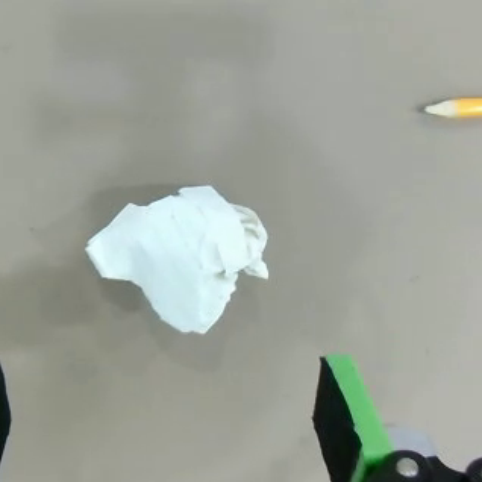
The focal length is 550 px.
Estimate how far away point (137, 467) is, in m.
0.23
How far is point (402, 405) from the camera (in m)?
0.23
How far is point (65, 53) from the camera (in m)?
0.20
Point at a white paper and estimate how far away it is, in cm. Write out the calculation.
Pixel: (181, 247)
Endpoints: (142, 206), (228, 300)
Apparent span = √((228 − 142)² + (300 − 206)²) = 127 px
True span ≈ 4.4 cm
Depth = focal length × true span ÷ apparent span = 550 × 4.4 ÷ 127 = 19.1 cm
